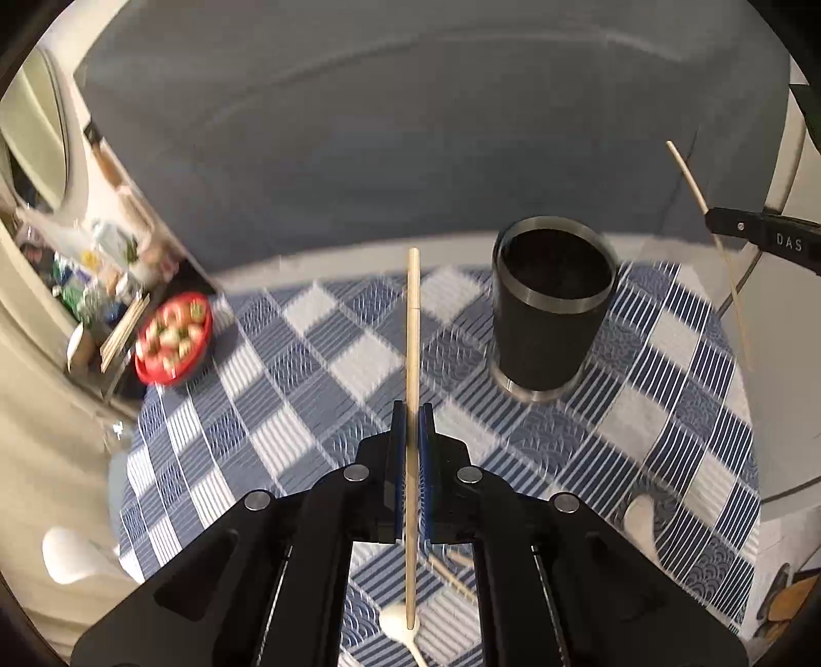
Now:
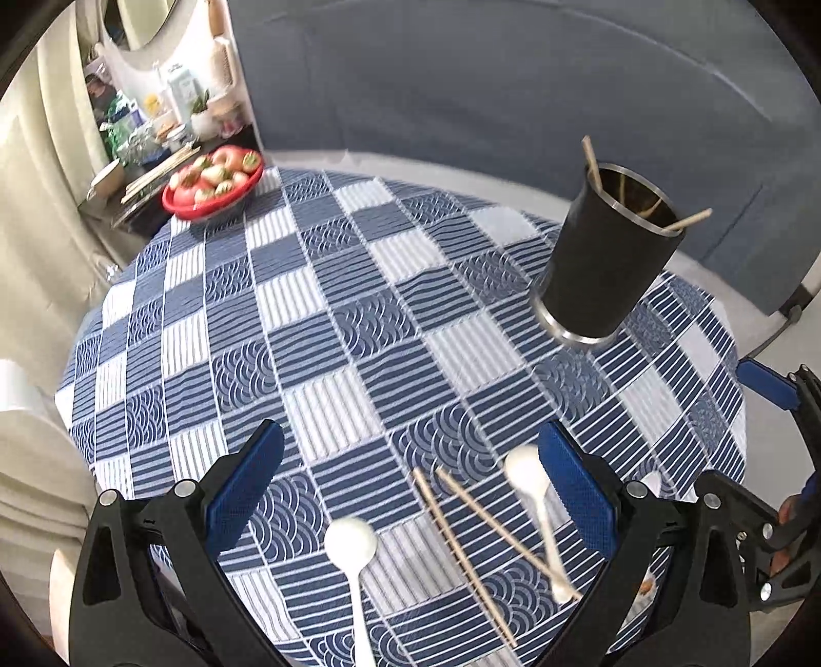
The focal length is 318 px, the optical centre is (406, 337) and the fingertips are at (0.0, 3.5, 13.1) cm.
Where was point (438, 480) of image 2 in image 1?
[451, 560]
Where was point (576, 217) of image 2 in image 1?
[499, 309]
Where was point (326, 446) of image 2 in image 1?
[355, 560]
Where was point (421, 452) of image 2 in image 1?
[430, 542]
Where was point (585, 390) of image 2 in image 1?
[562, 441]
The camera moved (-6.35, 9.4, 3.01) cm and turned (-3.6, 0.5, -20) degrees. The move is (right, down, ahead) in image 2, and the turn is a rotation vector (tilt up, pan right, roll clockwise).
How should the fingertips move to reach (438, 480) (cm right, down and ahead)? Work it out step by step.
In image 1: (451, 560)
Lens distortion: too large to triangulate
Estimated depth ≈ 25.6 cm
Right of the camera ≈ 2.8 cm
Down from the camera ≈ 12.5 cm
Offset = (right, down, depth) − fingertips = (2.8, 12.5, 25.6) − (0.0, 3.5, 13.1) = (2.8, 9.0, 12.5) cm
Between the fingers? no
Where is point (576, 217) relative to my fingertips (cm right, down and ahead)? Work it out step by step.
In image 1: (499, 309)
Lens distortion: too large to triangulate
Estimated depth ≈ 22.5 cm
Right of the camera ≈ 14.2 cm
Down from the camera ≈ -10.0 cm
Offset = (right, down, depth) − fingertips = (14.2, -10.0, 22.5) − (0.0, 3.5, 13.1) = (14.2, -13.5, 9.4) cm
Between the fingers? no
